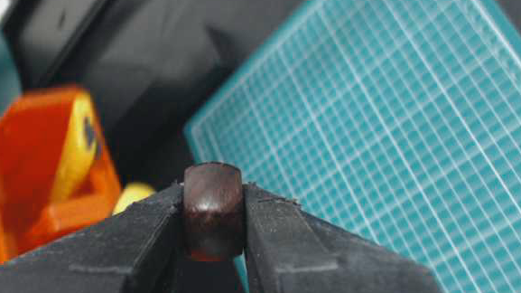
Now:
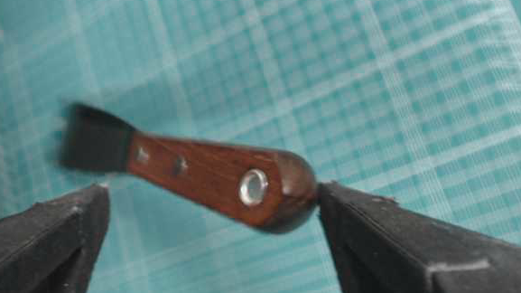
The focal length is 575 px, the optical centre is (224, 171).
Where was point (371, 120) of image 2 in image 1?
[484, 187]
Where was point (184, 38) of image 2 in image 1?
[350, 147]
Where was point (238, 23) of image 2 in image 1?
[385, 133]
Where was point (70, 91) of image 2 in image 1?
[279, 191]
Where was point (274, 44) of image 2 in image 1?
[411, 144]
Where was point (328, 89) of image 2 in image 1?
[452, 170]
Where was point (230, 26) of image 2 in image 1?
[380, 136]
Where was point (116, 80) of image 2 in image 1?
[309, 180]
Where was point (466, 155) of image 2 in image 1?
out of view
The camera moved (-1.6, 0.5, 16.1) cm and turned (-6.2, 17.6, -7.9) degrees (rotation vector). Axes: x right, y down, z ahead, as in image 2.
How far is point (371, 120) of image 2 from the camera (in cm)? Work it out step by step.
In image 1: (484, 187)
Lens distortion: small
With the camera's turn undone = (484, 187) rotated by (6.2, -17.6, 7.9) degrees = (292, 147)
Shift in x = 292 - 371 = -79 px
Pixels from centre = 292 - 224 = 68 px
Depth = (focal length * move right - pixels from centre * move ahead) / shift = (575 * (-1.6) - 68 * 16.1) / (-79) = (-920 - 1094.8) / (-79) = -2014.8 / (-79) = 25.5 cm
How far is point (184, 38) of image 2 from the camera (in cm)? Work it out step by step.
In image 1: (350, 147)
Lens distortion: small
With the camera's turn undone = (350, 147) rotated by (6.2, -17.6, 7.9) degrees = (178, 90)
Shift in y = 90 - 38 = 52 px
Pixels from centre = 90 - 171 = -81 px
Depth = (focal length * move down - pixels from centre * move ahead) / shift = (575 * 0.5 - (-81) * 16.1) / 52 = (287.5 - (-1304.1)) / 52 = 1591.6 / 52 = 30.6 cm
